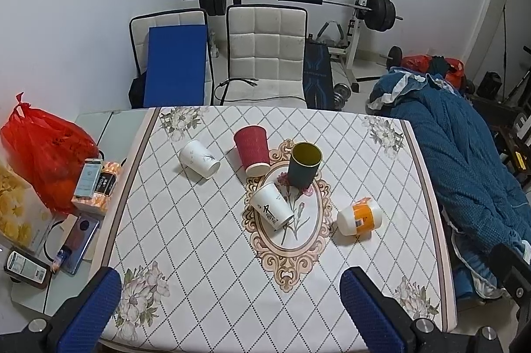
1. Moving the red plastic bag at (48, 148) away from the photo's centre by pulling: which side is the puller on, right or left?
left
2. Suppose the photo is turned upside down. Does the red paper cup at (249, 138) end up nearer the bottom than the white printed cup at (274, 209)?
yes
